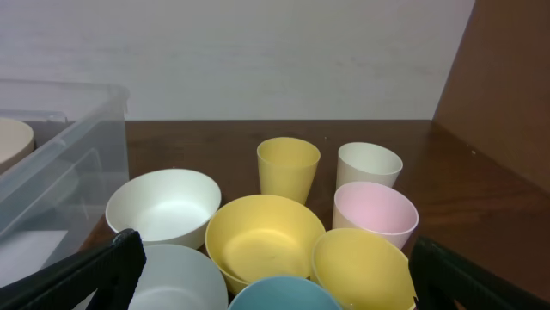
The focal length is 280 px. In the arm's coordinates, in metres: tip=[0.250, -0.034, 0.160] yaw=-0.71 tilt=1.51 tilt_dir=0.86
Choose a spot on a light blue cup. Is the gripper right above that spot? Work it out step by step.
Light blue cup: at (281, 292)
Where the gripper would land: below the image
Offset right in the image ≈ 0.008 m
Offset up in the image ≈ 0.058 m
Image right, in the arm's axes = (cos(yaw), sin(yaw)) = (cos(-0.71), sin(-0.71)) = (0.758, -0.652)
Image up, in the arm's axes = (-sin(yaw), cos(yaw)) = (0.652, 0.758)
Move = offset right × image right + offset up × image up = 0.008 × (0.758, -0.652) + 0.058 × (0.652, 0.758) = (0.044, 0.039) m
Goal = tip + move = (0.250, -0.034) + (0.044, 0.039) = (0.294, 0.005) m
Distance to move = √(0.044² + 0.039²) = 0.059 m
Lined up (within 0.02 m)? 0.059 ≥ 0.02, so no
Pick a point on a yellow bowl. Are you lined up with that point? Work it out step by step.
Yellow bowl: at (264, 229)
Where the gripper would land: below the image
Offset right in the image ≈ -0.007 m
Offset up in the image ≈ 0.185 m
Image right, in the arm's axes = (cos(yaw), sin(yaw)) = (cos(-0.71), sin(-0.71)) = (0.758, -0.652)
Image up, in the arm's axes = (-sin(yaw), cos(yaw)) = (0.652, 0.758)
Move = offset right × image right + offset up × image up = -0.007 × (0.758, -0.652) + 0.185 × (0.652, 0.758) = (0.115, 0.145) m
Goal = tip + move = (0.250, -0.034) + (0.115, 0.145) = (0.365, 0.111) m
Distance to move = √(0.115² + 0.145²) = 0.185 m
Lined up (within 0.02 m)? 0.185 ≥ 0.02, so no
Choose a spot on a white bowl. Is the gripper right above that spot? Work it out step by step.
White bowl: at (165, 205)
Where the gripper would land: below the image
Offset right in the image ≈ -0.136 m
Offset up in the image ≈ 0.214 m
Image right, in the arm's axes = (cos(yaw), sin(yaw)) = (cos(-0.71), sin(-0.71)) = (0.758, -0.652)
Image up, in the arm's axes = (-sin(yaw), cos(yaw)) = (0.652, 0.758)
Move = offset right × image right + offset up × image up = -0.136 × (0.758, -0.652) + 0.214 × (0.652, 0.758) = (0.036, 0.251) m
Goal = tip + move = (0.250, -0.034) + (0.036, 0.251) = (0.286, 0.217) m
Distance to move = √(0.036² + 0.251²) = 0.254 m
Lined up (within 0.02 m)? 0.254 ≥ 0.02, so no
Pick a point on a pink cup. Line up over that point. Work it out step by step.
Pink cup: at (373, 207)
Where the gripper would land: below the image
Offset right in the image ≈ 0.112 m
Offset up in the image ≈ 0.177 m
Image right, in the arm's axes = (cos(yaw), sin(yaw)) = (cos(-0.71), sin(-0.71)) = (0.758, -0.652)
Image up, in the arm's axes = (-sin(yaw), cos(yaw)) = (0.652, 0.758)
Move = offset right × image right + offset up × image up = 0.112 × (0.758, -0.652) + 0.177 × (0.652, 0.758) = (0.200, 0.061) m
Goal = tip + move = (0.250, -0.034) + (0.200, 0.061) = (0.450, 0.027) m
Distance to move = √(0.200² + 0.061²) = 0.209 m
Lined up already (within 0.02 m)? 0.209 ≥ 0.02, so no
